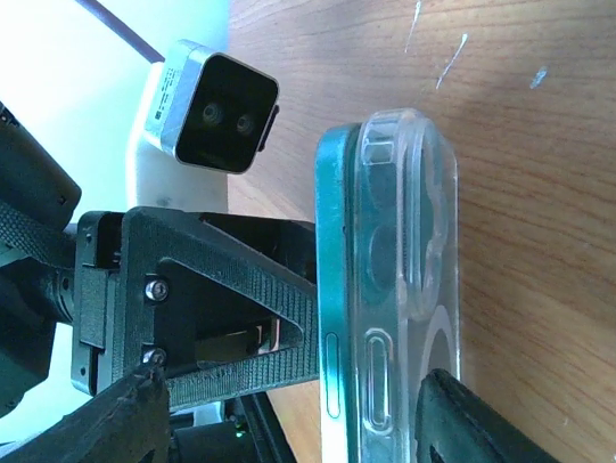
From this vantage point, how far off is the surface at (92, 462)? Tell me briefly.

Roughly 2.3 in.

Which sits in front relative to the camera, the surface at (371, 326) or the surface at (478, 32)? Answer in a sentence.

The surface at (371, 326) is closest.

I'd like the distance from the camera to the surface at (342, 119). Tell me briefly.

About 9.1 in.

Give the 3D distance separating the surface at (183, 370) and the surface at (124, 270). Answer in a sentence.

The distance is about 1.4 in.

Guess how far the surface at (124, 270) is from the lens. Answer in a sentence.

That's 5.4 in.

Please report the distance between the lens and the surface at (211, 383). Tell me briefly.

Maybe 5.1 in.

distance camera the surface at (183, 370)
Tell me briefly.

Around 5.5 in.

